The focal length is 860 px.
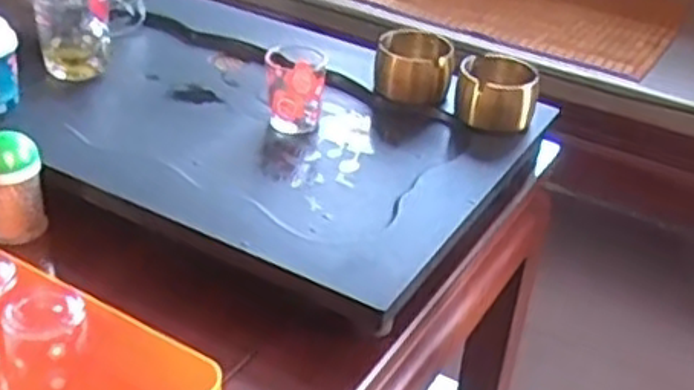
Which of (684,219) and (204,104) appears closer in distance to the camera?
(204,104)

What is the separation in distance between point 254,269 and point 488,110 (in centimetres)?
27.6

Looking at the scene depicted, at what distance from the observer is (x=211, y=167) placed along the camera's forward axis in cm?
74.5

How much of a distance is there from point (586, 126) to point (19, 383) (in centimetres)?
100.5

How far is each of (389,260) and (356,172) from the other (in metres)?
0.128

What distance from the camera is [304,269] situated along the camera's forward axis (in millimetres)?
627

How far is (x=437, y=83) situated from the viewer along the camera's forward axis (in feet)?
2.716

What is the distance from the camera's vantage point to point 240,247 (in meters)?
0.648

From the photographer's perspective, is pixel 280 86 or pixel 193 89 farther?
pixel 193 89

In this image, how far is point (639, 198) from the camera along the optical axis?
1378mm

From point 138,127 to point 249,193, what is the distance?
0.154 metres

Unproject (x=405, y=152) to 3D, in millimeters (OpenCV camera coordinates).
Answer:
(55, -40, 796)

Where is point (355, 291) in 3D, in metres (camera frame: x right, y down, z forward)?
(0.006, 0.068, 0.613)

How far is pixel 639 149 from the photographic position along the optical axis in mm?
1320

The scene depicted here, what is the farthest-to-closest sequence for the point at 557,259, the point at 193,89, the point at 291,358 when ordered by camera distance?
1. the point at 557,259
2. the point at 193,89
3. the point at 291,358

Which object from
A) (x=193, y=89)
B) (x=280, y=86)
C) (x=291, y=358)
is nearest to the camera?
(x=291, y=358)

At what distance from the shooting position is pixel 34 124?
76.9 cm

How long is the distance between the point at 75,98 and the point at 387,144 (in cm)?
30.2

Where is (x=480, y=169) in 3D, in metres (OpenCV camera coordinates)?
(0.118, -0.023, 0.755)

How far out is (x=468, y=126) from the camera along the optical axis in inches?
31.93

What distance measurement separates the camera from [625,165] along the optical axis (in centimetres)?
135.0

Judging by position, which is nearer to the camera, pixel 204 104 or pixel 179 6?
pixel 204 104

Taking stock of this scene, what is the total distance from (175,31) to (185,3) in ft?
0.225
